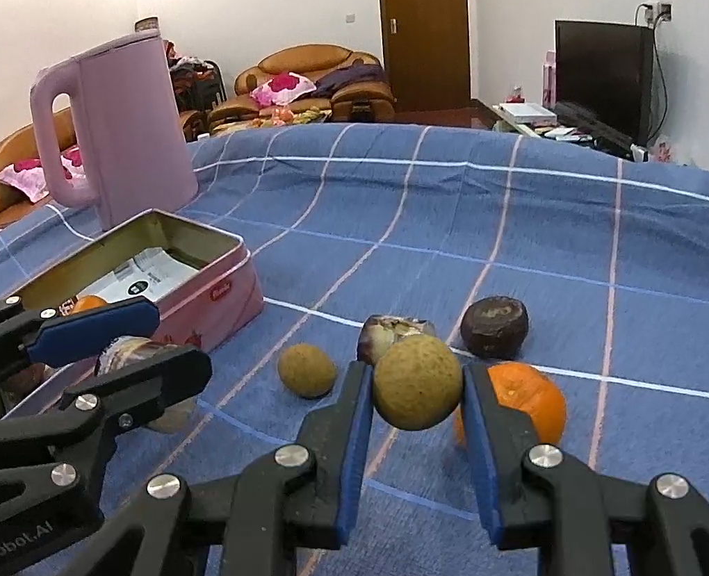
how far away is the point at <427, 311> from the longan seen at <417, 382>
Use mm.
Roughly 152 mm.
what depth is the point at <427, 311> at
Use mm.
About 258 mm.
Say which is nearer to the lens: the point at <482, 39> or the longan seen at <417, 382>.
The longan seen at <417, 382> is the nearer one.
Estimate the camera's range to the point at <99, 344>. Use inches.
Close to 5.9 in.
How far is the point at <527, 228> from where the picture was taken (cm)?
The depth is 30.2 cm.
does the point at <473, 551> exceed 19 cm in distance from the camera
no
